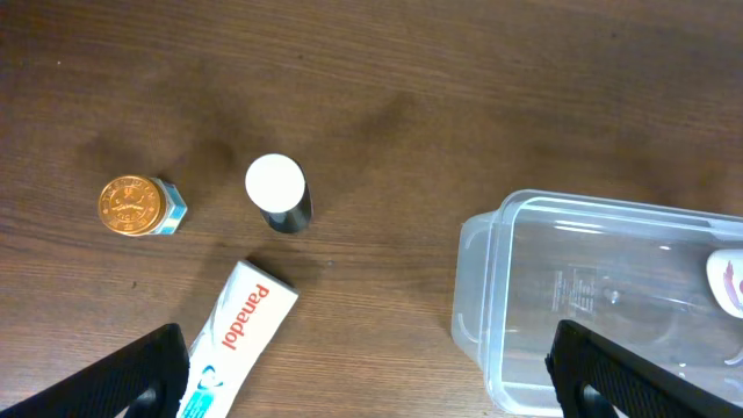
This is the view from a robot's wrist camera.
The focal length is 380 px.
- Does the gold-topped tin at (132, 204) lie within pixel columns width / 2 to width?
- No.
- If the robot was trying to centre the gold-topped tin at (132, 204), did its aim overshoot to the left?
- No.
